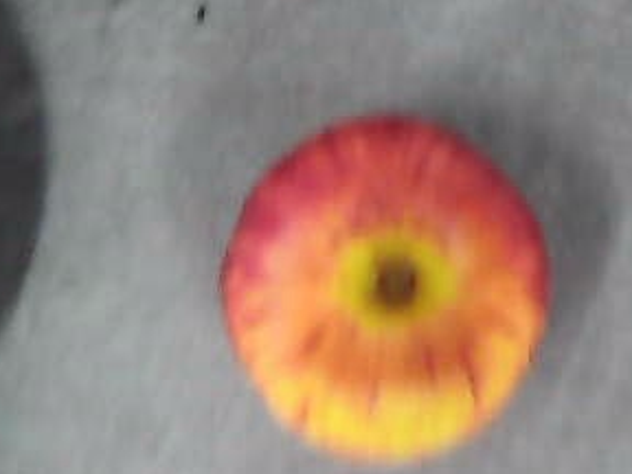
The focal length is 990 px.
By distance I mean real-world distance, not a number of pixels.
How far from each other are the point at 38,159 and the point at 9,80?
24mm

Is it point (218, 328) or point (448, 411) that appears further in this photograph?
point (218, 328)

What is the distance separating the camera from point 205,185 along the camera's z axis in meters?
0.270

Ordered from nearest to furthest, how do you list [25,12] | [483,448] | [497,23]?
[483,448], [497,23], [25,12]

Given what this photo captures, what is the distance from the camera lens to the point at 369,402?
202mm

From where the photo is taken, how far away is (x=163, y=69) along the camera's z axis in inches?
10.95

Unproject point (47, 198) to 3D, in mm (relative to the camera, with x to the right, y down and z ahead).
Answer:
(-73, -10, 276)

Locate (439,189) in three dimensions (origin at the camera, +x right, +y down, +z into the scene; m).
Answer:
(0.025, -0.009, 0.199)

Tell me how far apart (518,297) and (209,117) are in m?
0.111

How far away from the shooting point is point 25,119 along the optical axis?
282mm

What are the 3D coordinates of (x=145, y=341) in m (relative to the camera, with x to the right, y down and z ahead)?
(-0.045, 0.028, 0.264)

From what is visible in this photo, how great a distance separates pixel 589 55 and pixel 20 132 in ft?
0.508

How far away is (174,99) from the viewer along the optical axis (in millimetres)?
276

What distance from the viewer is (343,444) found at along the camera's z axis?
20.9 cm

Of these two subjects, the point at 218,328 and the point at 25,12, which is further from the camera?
the point at 25,12

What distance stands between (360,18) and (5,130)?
0.102m

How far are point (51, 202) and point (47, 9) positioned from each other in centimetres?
5.5

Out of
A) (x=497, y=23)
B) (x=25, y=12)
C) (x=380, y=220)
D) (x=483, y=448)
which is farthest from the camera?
(x=25, y=12)

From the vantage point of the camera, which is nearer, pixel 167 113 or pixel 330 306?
pixel 330 306

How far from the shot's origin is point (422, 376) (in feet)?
0.654

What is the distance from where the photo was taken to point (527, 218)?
0.204m

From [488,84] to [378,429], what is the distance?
105 mm

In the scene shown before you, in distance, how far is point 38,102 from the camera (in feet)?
0.926
